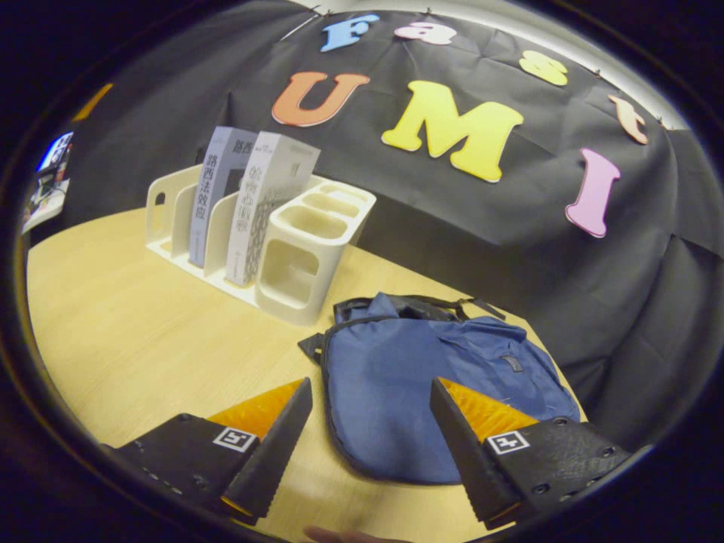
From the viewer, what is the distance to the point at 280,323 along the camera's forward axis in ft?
0.999

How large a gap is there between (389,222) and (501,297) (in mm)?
418

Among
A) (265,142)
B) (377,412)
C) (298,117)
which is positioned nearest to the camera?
(377,412)

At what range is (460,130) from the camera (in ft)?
1.840

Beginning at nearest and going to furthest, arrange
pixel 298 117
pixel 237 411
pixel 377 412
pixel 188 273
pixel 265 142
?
pixel 237 411, pixel 377 412, pixel 265 142, pixel 188 273, pixel 298 117

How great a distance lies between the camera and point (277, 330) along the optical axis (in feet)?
0.955

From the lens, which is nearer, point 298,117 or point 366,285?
point 366,285

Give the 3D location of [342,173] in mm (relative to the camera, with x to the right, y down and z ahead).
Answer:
(-61, -337, 691)

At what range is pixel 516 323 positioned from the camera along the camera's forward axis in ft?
1.956

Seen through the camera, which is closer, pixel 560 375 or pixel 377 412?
pixel 377 412

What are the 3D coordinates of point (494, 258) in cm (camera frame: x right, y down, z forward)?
(37.1, -5.0, 62.8)

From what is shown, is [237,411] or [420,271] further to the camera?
[420,271]

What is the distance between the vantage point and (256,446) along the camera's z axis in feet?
0.195

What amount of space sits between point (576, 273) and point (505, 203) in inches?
13.22

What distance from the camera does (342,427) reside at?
15.9cm

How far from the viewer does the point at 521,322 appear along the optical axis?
622 mm

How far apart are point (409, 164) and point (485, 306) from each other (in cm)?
50.0

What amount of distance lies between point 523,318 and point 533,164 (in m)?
0.537

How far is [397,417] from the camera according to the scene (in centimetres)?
17.4

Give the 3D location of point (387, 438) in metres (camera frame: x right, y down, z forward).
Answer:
(0.019, 0.149, 0.153)

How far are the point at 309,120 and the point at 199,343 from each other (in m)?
0.775

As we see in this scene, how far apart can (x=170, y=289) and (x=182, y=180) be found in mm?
245

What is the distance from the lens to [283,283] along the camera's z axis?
1.043 feet
